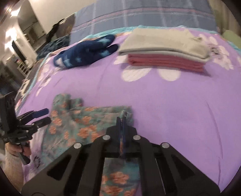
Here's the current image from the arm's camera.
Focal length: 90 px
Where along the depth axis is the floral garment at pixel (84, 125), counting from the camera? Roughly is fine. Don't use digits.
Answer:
fifteen centimetres
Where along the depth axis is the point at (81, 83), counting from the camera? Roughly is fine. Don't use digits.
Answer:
twenty-four centimetres
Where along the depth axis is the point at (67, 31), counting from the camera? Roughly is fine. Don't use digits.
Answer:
eighty-four centimetres
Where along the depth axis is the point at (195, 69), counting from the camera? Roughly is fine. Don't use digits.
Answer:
fifteen centimetres
